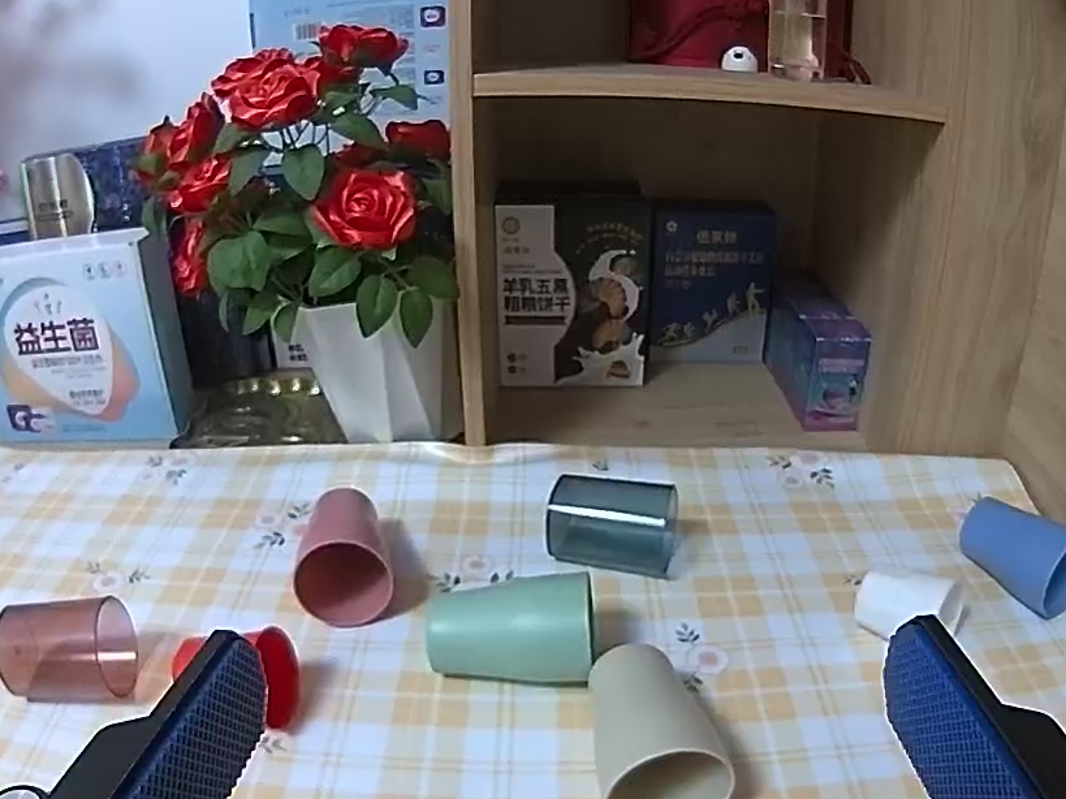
Sliding the teal cup at [518, 629] straight sideways in the image until it meets the brown cup at [345, 570], which direction would it travel: right or left?
left
The brown cup at [345, 570] gets reached by a sideways scan starting at the image centre if the scan goes which way, left or right?
left
If I tell someone to run a cable straight from the camera to one object, which needs more cable, the beige cup at [656, 729] or the brown cup at [345, 570]?
the brown cup
If the blue cup at [1039, 558] slid sideways at a constant speed, which way, right or left, would get it out of the photo later?
left
If a finger tracing straight across the picture must touch the beige cup at [656, 729] before the blue cup at [1039, 558], does it start from the right or left?
left
With only the camera's flash as light, would the beige cup at [656, 729] receive more flash light than the brown cup at [345, 570]?
yes
